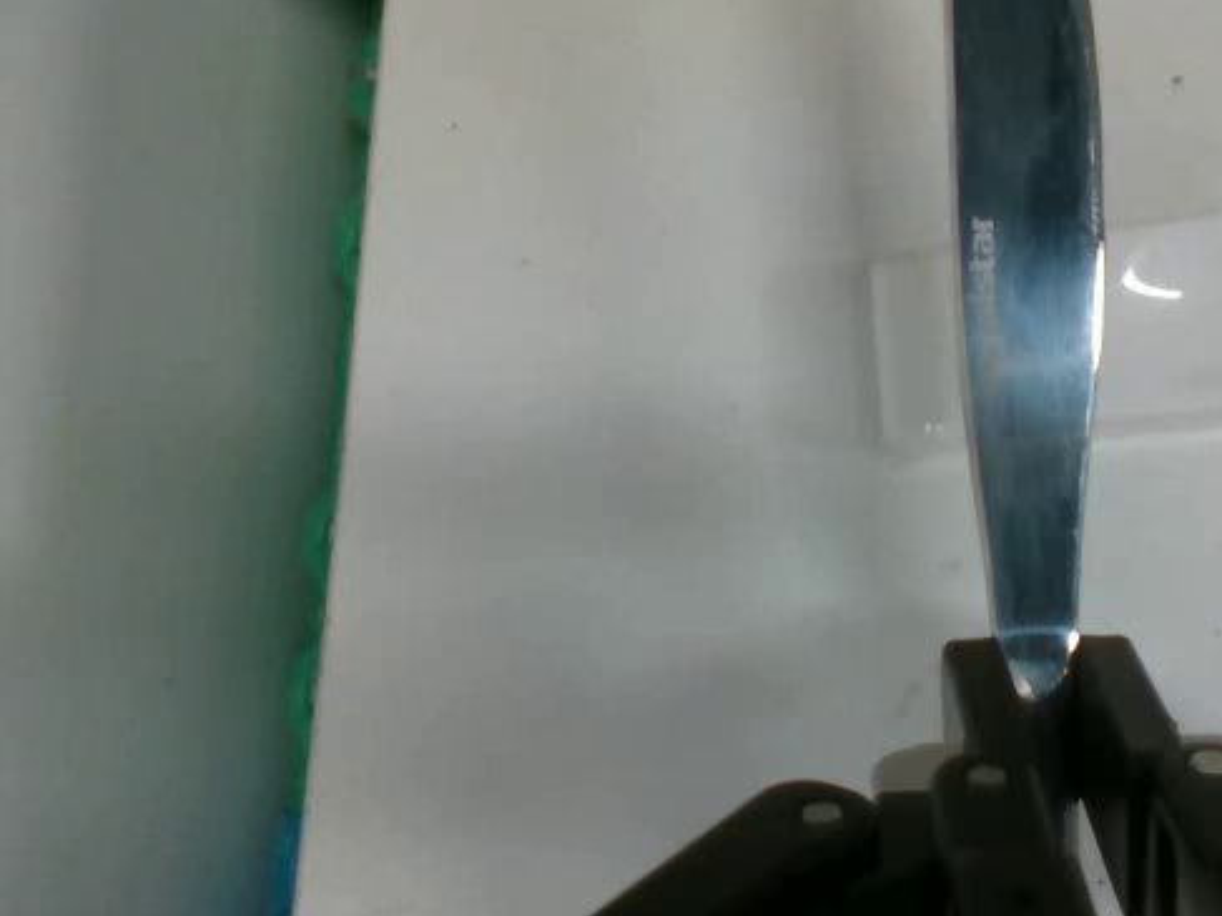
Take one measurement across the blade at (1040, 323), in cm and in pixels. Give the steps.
True size ≈ 1.6 cm
Edge pixels: (964, 325), (1100, 322)
Size in pixels = √((1100 - 964)² + (325 - 322)²) = 136 px
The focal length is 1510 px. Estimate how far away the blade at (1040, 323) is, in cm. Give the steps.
Distance from the camera = focal length · true size / size in pixels = 1510 · 1.6 / 136 = 17.8 cm
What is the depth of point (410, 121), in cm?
28.5
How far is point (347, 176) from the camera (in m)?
0.520
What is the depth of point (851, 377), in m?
0.263
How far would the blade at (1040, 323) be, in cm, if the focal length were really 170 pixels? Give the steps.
Distance from the camera = focal length · true size / size in pixels = 170 · 1.6 / 136 = 2.0 cm
